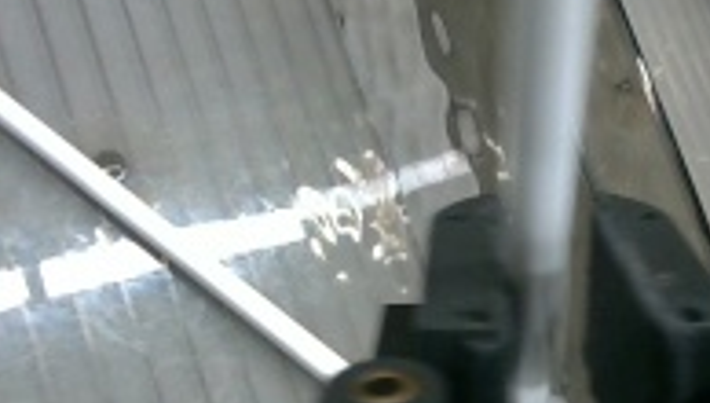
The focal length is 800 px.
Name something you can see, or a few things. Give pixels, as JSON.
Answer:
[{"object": "thin white chopstick", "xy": [547, 42]}]

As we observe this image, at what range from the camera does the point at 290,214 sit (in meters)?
0.217

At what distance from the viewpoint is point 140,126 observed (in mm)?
209

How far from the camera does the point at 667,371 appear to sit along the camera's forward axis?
0.072 meters

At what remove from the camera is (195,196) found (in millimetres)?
209

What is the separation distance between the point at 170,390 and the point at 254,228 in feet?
0.147

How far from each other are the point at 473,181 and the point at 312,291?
5.1 cm

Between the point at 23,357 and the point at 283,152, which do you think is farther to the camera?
the point at 283,152

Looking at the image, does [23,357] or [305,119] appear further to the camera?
[305,119]

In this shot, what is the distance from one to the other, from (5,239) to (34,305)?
0.016 m

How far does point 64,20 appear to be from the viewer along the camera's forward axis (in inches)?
8.30

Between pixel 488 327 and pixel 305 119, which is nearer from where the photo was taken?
pixel 488 327

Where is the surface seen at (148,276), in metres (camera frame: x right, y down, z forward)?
(-0.048, 0.018, 0.198)

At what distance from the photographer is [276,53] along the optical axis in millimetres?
231

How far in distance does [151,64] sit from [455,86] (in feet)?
0.260

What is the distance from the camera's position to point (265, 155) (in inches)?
8.66

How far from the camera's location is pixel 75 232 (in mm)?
195

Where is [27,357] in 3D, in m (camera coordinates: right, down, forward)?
(-0.069, 0.034, 0.183)
